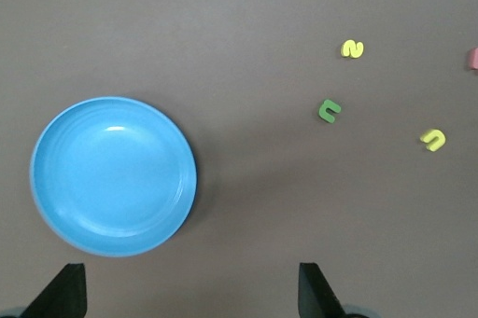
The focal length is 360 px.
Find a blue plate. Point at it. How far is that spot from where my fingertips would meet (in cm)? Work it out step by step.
Where the fingertips would meet: pixel (193, 271), depth ≈ 16.4 cm
Blue plate: pixel (114, 168), depth ≈ 44.8 cm
Forward = object depth - fingertip depth = 44.8 - 16.4 = 28.4 cm
Right of the fingertips ≈ -11.5 cm
Down from the fingertips ≈ -2.1 cm
Total distance = √(forward² + right² + down²) = √(28.4² + (-11.5)² + (-2.1)²) = 30.7 cm
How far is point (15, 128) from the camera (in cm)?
44.2
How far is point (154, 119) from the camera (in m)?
0.432
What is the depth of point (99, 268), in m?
0.473
